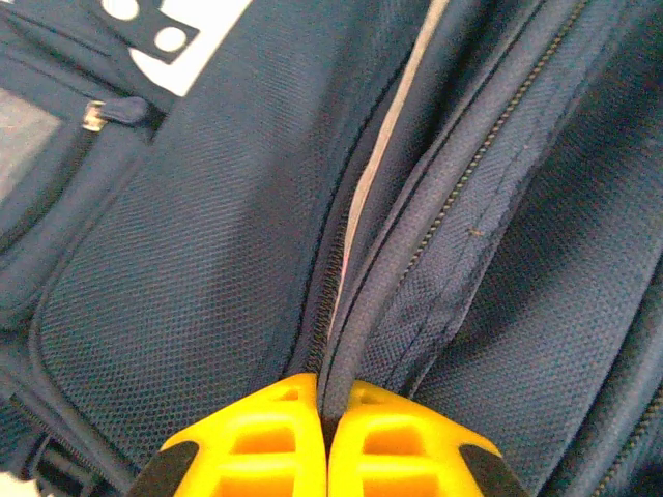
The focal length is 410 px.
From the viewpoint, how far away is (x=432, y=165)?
72mm

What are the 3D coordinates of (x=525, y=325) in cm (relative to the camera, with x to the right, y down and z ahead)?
(4.8, 1.8, 9.7)

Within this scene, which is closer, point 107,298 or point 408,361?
point 408,361

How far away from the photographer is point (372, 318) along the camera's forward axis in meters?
0.071

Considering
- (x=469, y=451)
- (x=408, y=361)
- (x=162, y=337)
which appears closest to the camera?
(x=469, y=451)

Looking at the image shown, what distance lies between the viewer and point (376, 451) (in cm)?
7.1

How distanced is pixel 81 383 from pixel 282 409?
8.1 centimetres

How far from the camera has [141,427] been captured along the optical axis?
114 mm

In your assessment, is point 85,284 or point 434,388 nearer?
point 434,388

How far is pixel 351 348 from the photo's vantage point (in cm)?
7.2

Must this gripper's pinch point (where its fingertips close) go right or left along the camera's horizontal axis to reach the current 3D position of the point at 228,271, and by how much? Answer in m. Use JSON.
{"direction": "left", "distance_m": 0.031}

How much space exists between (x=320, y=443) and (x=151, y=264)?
3.55 inches

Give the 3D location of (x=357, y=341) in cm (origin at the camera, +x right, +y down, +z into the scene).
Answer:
(0.6, 1.6, 7.1)

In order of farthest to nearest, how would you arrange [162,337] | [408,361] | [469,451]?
[162,337]
[408,361]
[469,451]

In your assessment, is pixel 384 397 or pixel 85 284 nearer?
pixel 384 397

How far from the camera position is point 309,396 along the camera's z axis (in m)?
0.079

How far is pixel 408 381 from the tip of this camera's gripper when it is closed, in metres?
0.020

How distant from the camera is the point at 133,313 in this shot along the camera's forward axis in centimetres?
12.6

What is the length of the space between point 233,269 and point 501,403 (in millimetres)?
82

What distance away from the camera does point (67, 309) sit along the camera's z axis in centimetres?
13.0

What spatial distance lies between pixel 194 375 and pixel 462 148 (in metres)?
0.094

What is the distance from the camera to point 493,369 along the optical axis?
95 mm

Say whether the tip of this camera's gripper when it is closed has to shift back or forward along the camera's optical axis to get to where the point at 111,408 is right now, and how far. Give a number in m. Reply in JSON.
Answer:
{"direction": "forward", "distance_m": 0.023}

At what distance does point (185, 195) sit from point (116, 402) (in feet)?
0.223

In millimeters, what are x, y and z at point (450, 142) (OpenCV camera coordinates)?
(22, -19, 72)

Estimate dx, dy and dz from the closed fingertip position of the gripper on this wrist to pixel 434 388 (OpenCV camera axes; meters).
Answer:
(0.026, -0.001, 0.004)
